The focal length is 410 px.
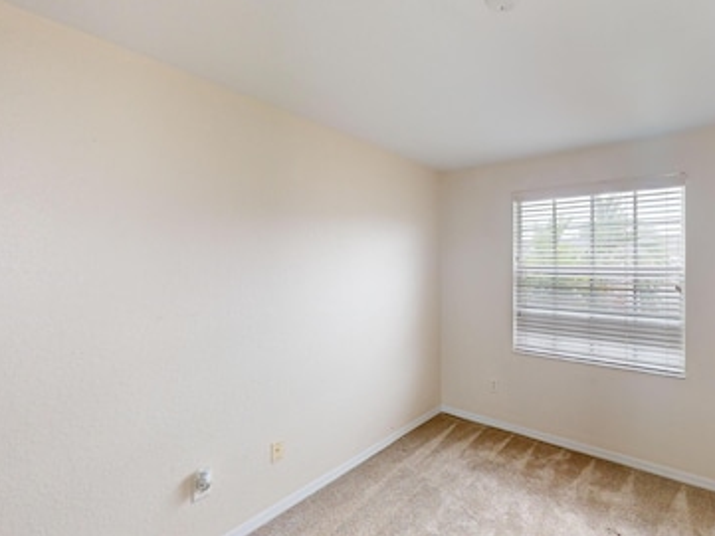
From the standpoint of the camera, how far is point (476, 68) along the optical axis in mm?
1654

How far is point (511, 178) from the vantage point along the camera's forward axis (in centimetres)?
297

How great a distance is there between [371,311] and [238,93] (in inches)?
59.7

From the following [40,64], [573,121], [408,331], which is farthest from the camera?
[408,331]

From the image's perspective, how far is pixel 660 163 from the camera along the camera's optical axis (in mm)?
2146

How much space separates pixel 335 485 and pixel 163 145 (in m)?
2.05

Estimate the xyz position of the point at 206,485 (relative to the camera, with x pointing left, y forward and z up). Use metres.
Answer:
(0.62, 2.15, -1.00)

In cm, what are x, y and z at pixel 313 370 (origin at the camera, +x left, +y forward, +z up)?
(19, 260, -61)

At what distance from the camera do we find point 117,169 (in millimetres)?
1930

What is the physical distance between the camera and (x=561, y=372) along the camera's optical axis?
2.70 m

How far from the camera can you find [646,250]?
225 cm

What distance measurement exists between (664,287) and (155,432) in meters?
2.78

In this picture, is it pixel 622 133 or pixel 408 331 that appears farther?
pixel 408 331

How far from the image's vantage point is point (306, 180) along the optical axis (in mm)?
2525

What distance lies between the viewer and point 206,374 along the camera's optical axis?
7.12 feet

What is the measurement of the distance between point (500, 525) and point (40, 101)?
8.69ft

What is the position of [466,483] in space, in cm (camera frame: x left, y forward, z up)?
(-70, 243, -132)

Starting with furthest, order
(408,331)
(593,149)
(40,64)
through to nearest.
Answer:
(408,331) → (593,149) → (40,64)

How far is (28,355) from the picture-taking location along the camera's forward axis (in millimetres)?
1781

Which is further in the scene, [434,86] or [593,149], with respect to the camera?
[593,149]

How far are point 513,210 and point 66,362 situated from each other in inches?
103

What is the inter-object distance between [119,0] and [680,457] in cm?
343

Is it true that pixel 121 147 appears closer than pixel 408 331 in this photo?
Yes
